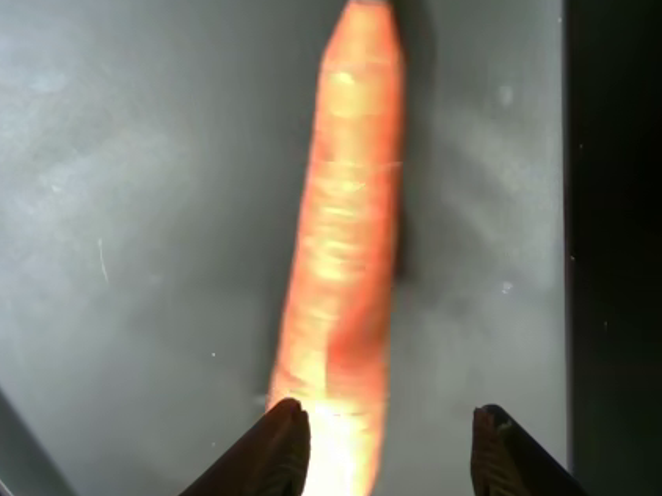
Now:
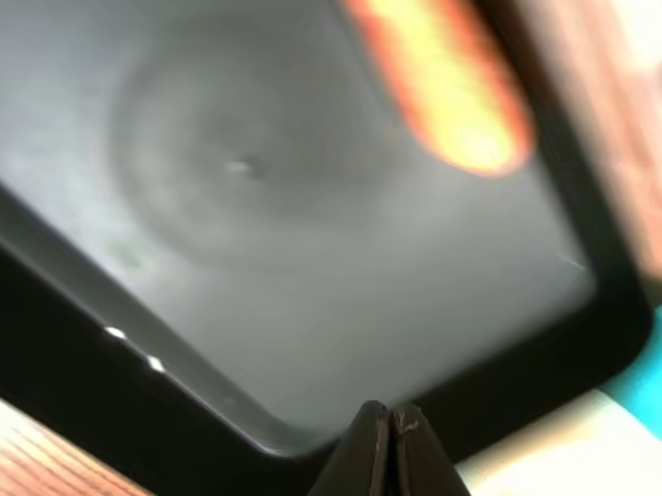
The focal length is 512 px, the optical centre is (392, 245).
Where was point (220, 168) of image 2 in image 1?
[239, 399]
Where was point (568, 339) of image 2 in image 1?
out of view
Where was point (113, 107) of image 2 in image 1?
[145, 308]
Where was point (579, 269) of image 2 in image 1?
out of view
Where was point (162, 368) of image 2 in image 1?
out of view
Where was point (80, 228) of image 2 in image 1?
[38, 405]
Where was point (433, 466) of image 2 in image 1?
on the gripper
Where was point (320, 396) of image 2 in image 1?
out of view
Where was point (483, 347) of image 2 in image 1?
out of view
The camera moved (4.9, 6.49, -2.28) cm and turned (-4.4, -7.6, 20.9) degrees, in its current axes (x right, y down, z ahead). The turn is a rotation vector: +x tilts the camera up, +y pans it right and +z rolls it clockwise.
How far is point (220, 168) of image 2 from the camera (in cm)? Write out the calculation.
Same point in image 1: (239, 399)
Lens distortion: small
With the camera's turn undone = (239, 399) rotated by (4.4, 7.6, -20.9) degrees = (366, 385)
Shift in y = 385 - 168 = 217 px
Pixels from centre = 385 - 245 = 140 px
Depth = (focal length * move down - pixels from centre * move ahead) / shift = (512 * 6.49 - 140 * (-2.28)) / 217 = (3322.88 - (-319.2)) / 217 = 3642.08 / 217 = 16.8 cm
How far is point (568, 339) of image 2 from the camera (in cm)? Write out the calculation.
Same point in image 1: out of view, so can't triangulate
Estimated depth ~ 20.8 cm
